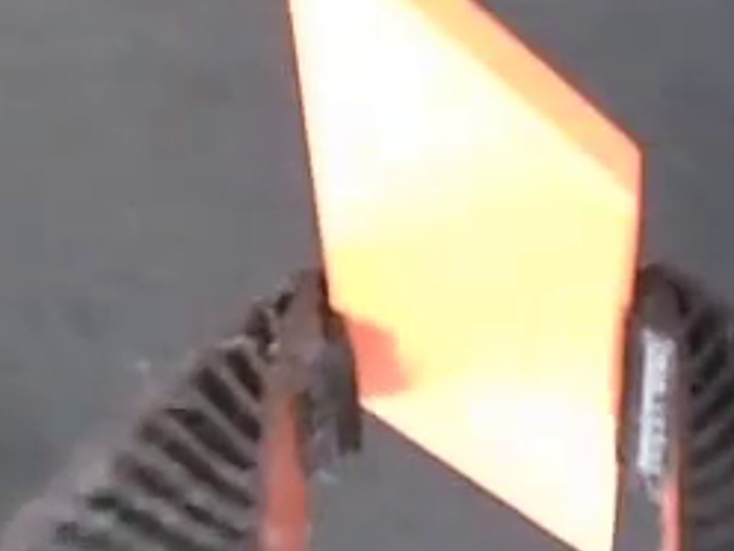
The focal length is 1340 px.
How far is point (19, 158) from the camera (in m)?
0.203
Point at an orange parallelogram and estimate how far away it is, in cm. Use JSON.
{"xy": [477, 191], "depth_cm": 11.8}
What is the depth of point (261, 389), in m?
0.111
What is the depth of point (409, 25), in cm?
10.9
